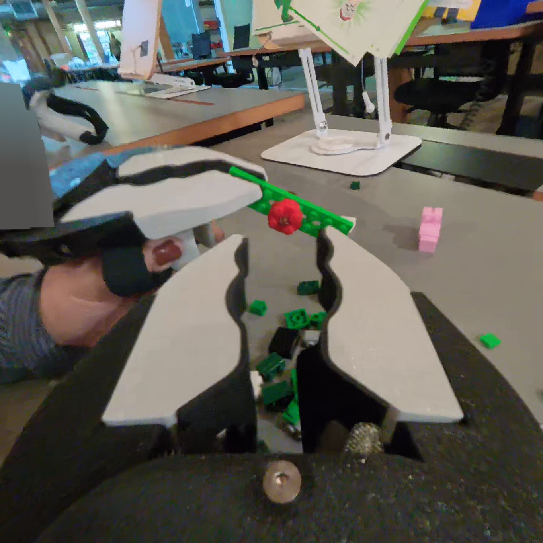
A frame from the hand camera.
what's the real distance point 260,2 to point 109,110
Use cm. 64.0 centimeters
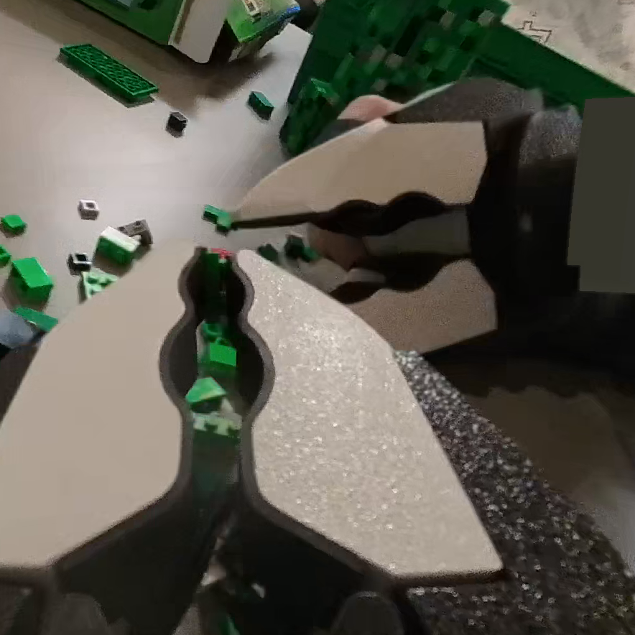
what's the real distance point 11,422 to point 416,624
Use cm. 5.6 centimeters
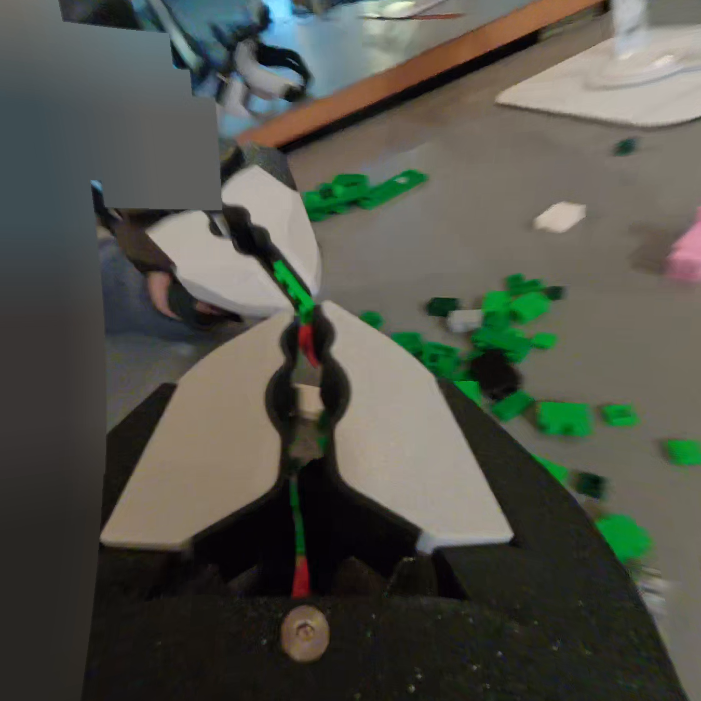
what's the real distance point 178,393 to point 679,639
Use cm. 15.0 centimeters
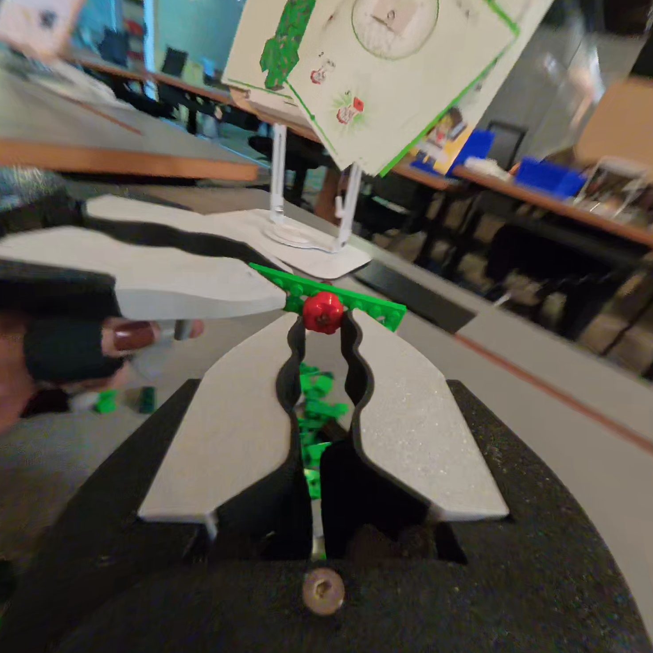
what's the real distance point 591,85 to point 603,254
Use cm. 261.1 centimeters
